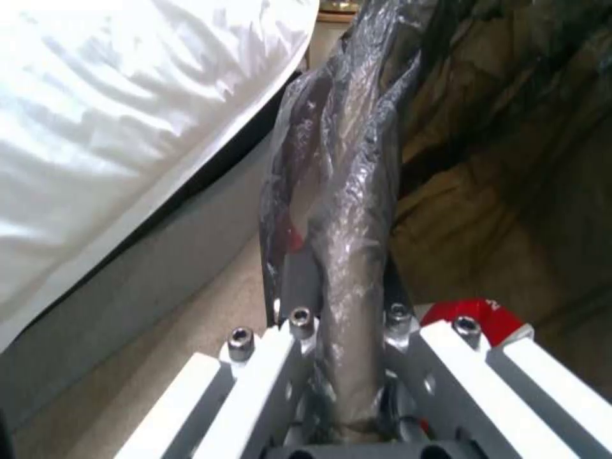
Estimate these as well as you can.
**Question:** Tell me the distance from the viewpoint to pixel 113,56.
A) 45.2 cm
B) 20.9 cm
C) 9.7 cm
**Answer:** A

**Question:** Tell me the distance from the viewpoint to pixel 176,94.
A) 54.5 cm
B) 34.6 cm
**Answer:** A

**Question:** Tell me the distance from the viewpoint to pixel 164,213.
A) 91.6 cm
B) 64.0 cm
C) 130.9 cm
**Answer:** B

